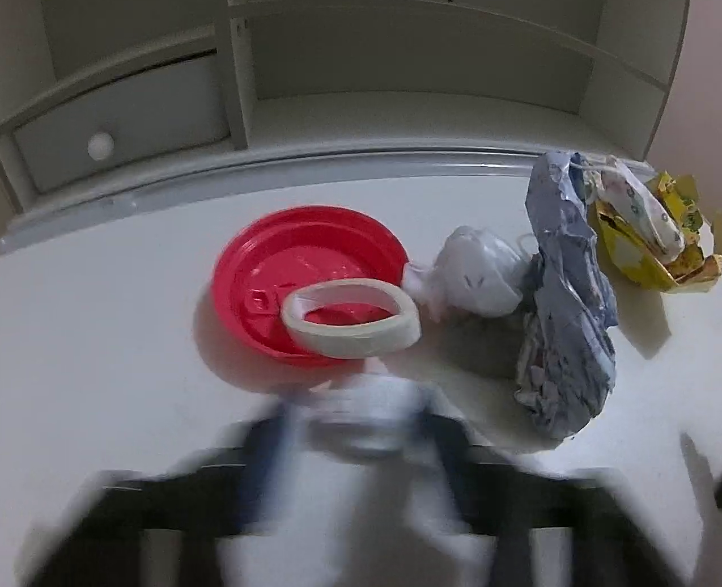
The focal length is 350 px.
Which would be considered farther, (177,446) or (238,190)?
(238,190)

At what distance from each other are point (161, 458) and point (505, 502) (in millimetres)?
114

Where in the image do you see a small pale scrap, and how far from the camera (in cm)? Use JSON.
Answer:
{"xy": [368, 408], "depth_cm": 12.0}

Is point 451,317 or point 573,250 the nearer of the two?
point 573,250

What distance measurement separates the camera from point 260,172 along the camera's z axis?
0.769ft

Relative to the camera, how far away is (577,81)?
37.2cm

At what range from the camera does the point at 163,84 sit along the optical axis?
209 millimetres

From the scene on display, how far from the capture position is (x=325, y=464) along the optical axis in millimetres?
110

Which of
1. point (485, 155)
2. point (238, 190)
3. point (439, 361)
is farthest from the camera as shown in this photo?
point (485, 155)

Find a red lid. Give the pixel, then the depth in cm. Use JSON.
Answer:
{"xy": [259, 277], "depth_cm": 15.1}

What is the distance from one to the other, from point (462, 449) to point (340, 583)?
0.197 ft

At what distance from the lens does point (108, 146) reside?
225mm

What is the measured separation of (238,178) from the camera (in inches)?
8.99

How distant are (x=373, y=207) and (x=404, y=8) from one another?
18.1 centimetres

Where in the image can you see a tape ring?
[351, 318]

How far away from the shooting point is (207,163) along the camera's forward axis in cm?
23.8

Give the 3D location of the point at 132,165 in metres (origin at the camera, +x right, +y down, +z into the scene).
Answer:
(-0.201, -0.116, 0.246)

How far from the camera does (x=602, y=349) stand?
0.323 feet

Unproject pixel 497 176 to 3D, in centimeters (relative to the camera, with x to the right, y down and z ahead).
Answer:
(10.5, -9.0, 24.3)

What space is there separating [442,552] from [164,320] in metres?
0.150
